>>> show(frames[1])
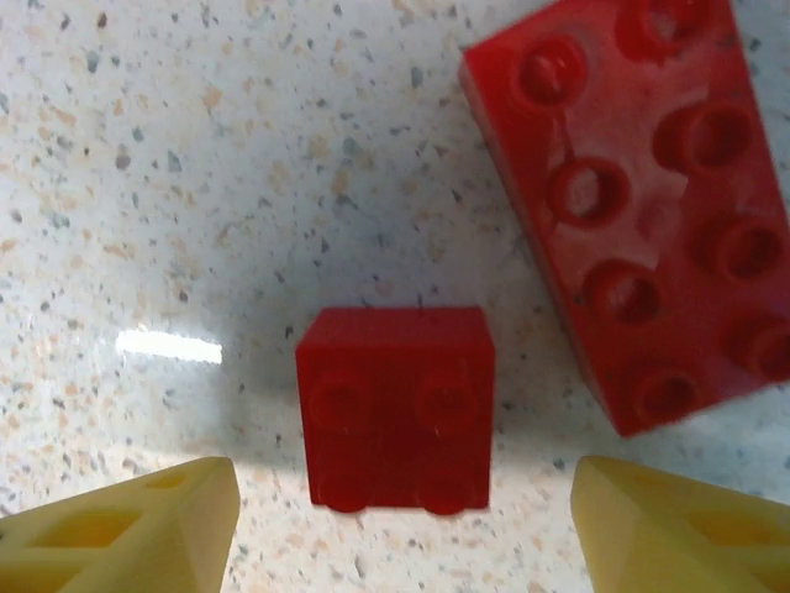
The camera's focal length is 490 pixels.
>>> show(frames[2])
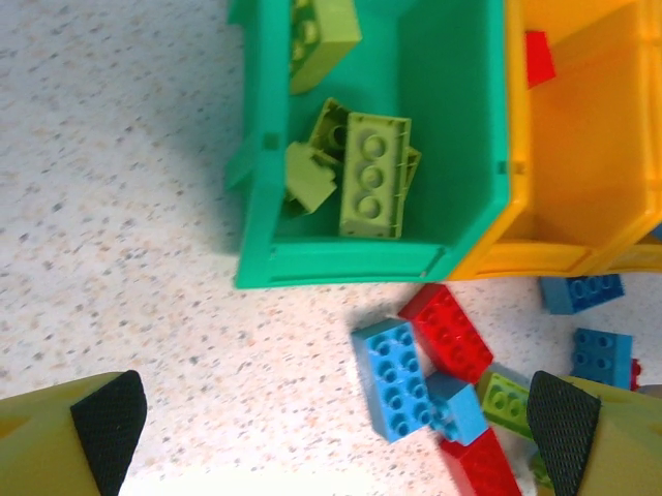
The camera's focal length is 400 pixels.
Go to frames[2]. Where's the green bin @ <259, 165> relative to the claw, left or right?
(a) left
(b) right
a
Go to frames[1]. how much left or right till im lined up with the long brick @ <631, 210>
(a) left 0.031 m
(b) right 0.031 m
b
